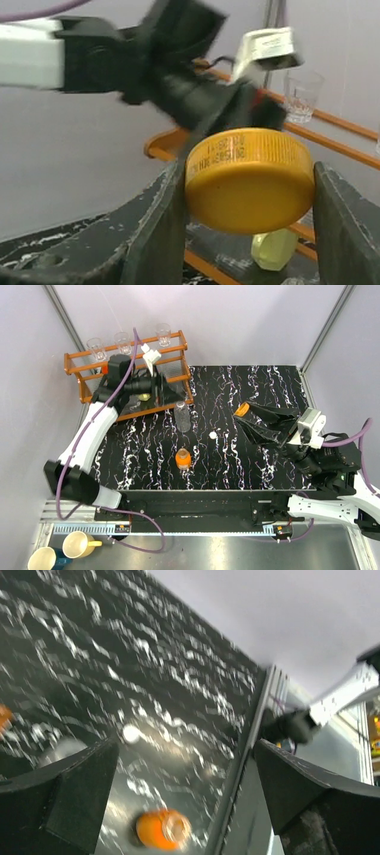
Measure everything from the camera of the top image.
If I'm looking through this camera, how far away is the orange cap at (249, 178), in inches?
4.9 in
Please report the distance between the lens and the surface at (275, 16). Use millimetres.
1017 mm
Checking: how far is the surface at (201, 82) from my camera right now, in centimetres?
47.0 cm
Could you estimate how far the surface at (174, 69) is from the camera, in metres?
0.470 m
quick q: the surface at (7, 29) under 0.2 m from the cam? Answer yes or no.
no
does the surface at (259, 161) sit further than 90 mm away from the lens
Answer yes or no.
yes
